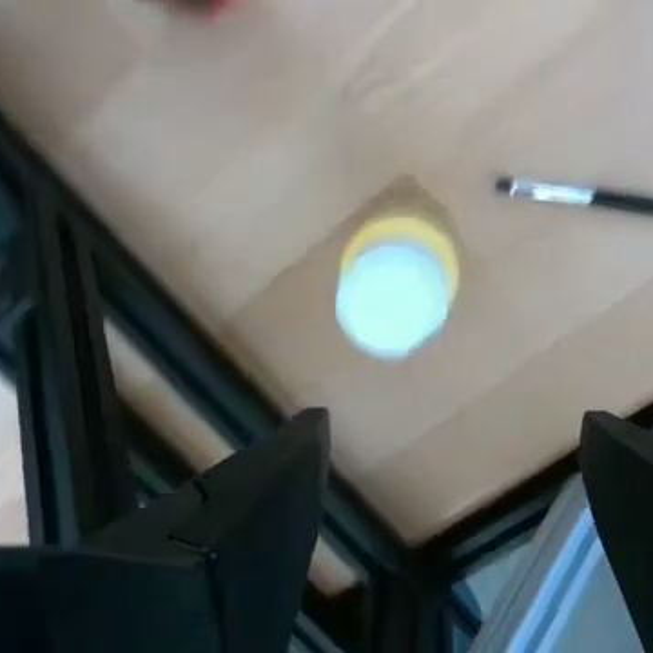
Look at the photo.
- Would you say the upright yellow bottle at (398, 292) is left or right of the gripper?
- left
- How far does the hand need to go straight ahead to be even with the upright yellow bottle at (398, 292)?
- ~38 millimeters
